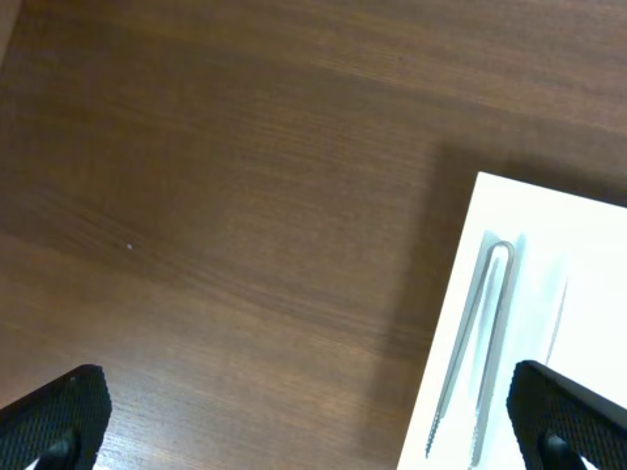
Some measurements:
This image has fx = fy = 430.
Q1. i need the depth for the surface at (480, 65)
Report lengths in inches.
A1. 17.5 in

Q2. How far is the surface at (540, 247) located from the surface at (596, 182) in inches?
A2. 3.4 in

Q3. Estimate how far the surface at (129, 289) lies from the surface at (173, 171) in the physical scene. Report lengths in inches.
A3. 5.5 in

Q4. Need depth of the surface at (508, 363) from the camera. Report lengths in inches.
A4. 16.3 in

